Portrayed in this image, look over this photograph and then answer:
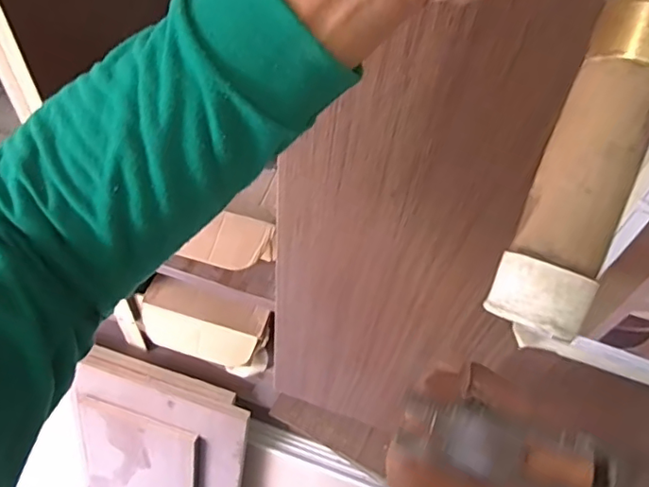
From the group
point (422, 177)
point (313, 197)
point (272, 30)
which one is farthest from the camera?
point (313, 197)

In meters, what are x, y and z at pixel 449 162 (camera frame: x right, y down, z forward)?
(0.092, -0.061, 0.425)

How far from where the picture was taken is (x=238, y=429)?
3.183ft

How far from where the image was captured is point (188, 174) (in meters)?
0.258

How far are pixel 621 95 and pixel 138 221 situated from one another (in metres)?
0.208

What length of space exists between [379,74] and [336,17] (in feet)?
0.546

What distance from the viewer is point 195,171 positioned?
0.846 feet

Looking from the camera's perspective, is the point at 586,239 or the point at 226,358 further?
the point at 226,358

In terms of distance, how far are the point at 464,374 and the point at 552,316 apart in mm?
160

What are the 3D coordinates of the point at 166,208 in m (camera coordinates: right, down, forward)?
(-0.077, -0.017, 0.268)

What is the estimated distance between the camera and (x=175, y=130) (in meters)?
0.244

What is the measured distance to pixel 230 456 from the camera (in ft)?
3.300

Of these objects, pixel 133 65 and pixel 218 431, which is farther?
pixel 218 431

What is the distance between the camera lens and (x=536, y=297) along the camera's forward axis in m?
0.204

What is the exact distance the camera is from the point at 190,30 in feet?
0.747

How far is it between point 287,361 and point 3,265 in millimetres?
581

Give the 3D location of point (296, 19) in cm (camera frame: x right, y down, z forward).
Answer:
(-1.2, -8.9, 22.1)

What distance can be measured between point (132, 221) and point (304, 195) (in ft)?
0.822

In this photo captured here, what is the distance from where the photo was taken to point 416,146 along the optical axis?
0.427 m

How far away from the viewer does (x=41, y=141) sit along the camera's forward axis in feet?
0.857

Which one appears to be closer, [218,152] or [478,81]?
[218,152]

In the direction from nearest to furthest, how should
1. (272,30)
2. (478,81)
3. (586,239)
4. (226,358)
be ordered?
(586,239), (272,30), (478,81), (226,358)
